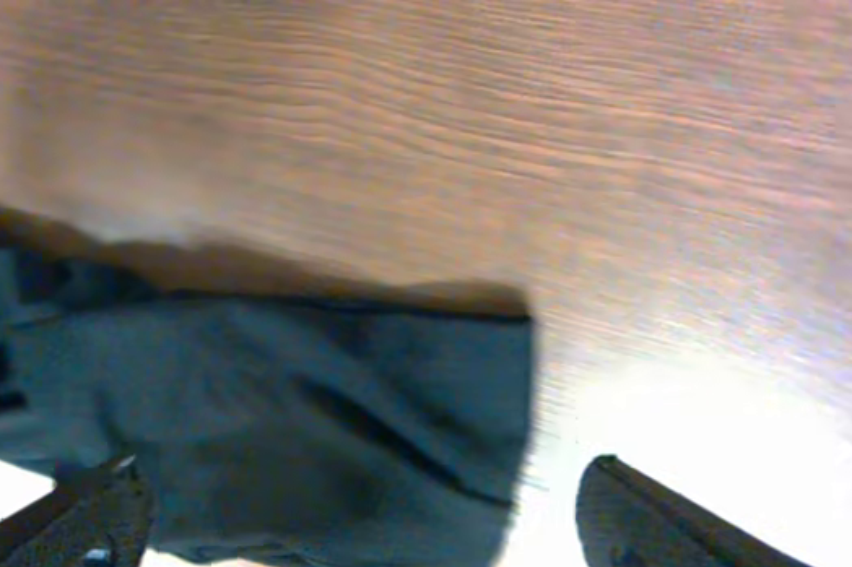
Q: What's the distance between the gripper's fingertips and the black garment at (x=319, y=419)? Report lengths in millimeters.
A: Around 174 millimeters
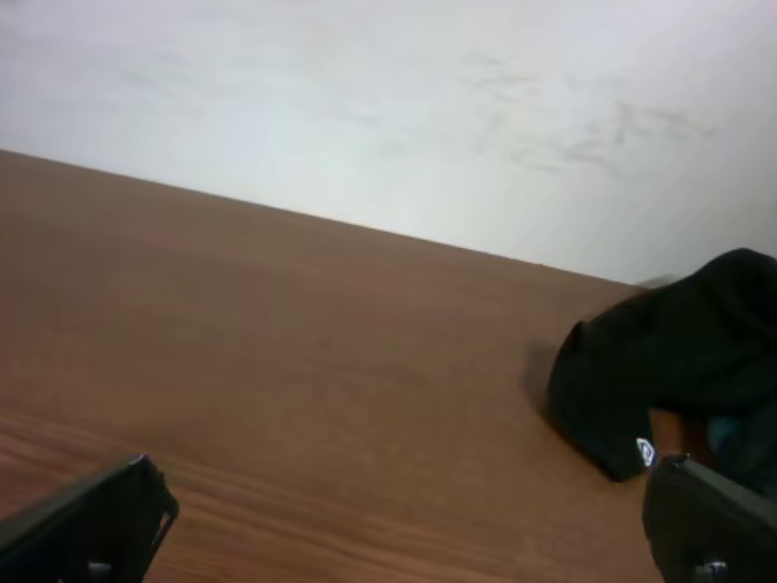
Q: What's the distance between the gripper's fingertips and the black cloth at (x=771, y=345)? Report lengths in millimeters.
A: Around 403 millimeters
